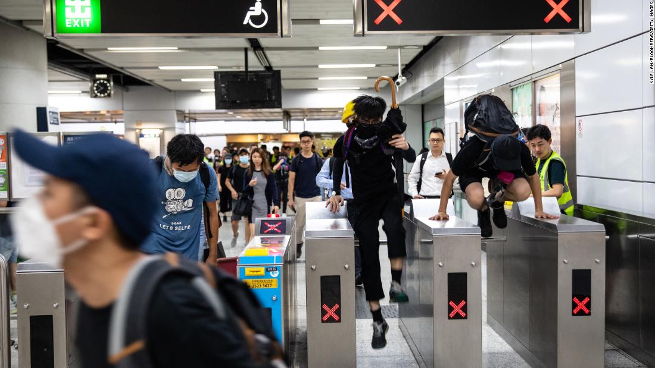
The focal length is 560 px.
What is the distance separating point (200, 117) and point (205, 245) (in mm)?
23242

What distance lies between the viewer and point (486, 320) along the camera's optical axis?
5.47 meters

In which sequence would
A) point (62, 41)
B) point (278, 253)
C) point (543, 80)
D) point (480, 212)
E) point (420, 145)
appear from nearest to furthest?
point (278, 253), point (480, 212), point (543, 80), point (62, 41), point (420, 145)

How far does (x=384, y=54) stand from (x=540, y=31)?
958cm

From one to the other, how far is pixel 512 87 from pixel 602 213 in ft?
12.4

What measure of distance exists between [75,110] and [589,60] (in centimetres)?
1875

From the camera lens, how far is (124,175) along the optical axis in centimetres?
102

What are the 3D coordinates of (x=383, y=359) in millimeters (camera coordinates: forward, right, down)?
(4383, 437, 1377)

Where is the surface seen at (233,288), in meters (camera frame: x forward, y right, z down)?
(1.06, -0.18, 0.20)

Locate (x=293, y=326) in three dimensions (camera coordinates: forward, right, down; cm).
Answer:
(467, -29, 119)

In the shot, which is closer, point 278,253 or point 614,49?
point 278,253

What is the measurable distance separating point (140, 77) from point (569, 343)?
1503cm

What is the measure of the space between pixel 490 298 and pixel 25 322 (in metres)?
3.88

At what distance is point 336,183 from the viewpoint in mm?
4320

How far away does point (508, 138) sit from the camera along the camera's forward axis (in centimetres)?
376

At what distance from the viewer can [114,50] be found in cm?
1172

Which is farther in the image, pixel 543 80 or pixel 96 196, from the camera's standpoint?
pixel 543 80

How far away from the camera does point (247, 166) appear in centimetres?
936

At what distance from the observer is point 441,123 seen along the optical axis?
55.4ft

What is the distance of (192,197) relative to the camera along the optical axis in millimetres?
3633

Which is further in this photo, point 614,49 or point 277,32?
point 614,49

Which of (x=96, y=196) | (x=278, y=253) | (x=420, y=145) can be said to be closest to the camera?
(x=96, y=196)

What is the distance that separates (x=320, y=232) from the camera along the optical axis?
12.2ft
